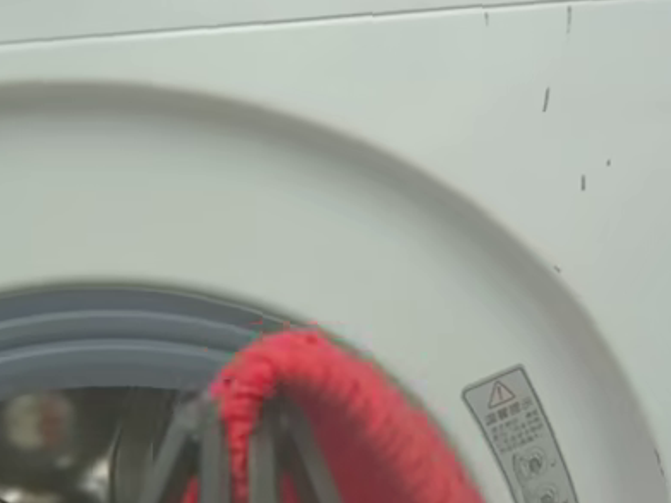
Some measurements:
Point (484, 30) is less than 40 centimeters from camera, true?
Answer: Yes.
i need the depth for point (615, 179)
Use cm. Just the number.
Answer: 30.3
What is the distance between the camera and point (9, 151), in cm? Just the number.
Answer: 24.7
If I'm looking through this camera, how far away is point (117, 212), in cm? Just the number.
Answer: 26.1
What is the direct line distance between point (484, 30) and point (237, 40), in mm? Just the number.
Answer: 80
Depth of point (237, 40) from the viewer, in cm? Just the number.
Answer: 25.3
